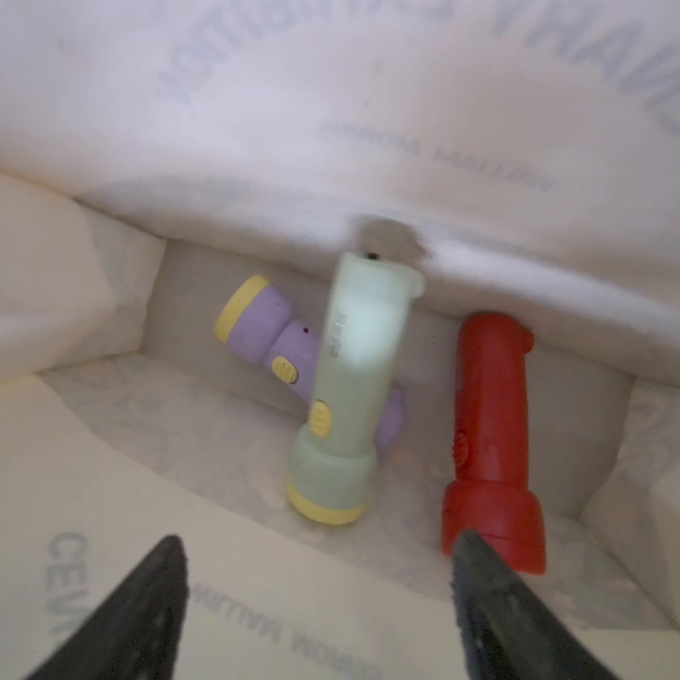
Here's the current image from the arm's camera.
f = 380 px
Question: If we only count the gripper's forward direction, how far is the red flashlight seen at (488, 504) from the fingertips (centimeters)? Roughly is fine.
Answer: 6 cm

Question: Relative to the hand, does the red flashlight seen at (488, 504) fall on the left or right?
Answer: right

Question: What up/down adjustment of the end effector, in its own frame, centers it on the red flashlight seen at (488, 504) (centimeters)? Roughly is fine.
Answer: down: 6 cm

